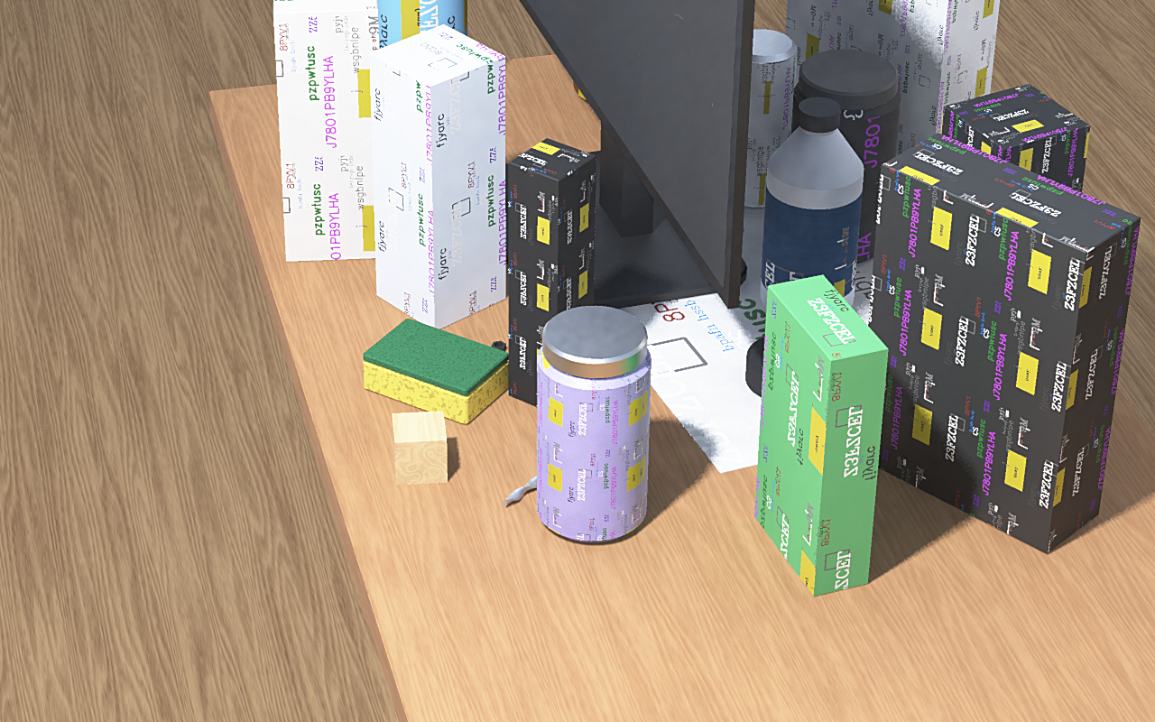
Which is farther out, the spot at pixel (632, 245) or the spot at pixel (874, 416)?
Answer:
the spot at pixel (632, 245)
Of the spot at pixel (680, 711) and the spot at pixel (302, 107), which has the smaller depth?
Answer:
the spot at pixel (680, 711)
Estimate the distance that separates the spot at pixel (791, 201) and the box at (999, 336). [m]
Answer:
0.28 m
